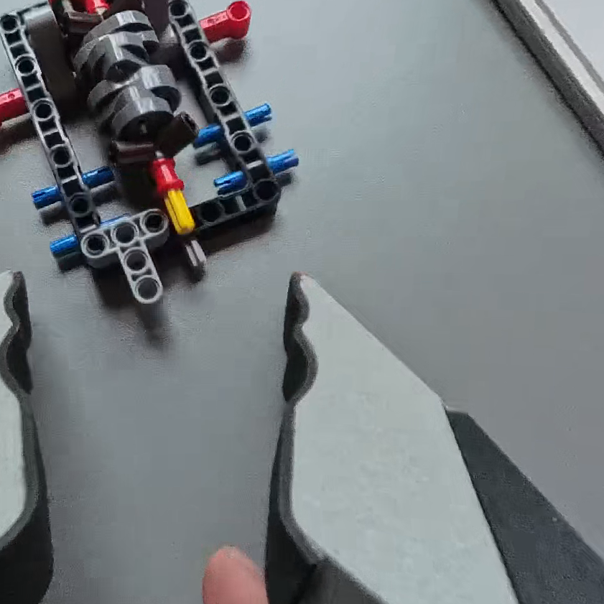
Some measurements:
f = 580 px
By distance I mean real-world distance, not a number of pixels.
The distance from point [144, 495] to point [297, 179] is 9.7 cm.
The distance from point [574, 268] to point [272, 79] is 9.9 cm.
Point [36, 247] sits 15.2 cm from the camera.
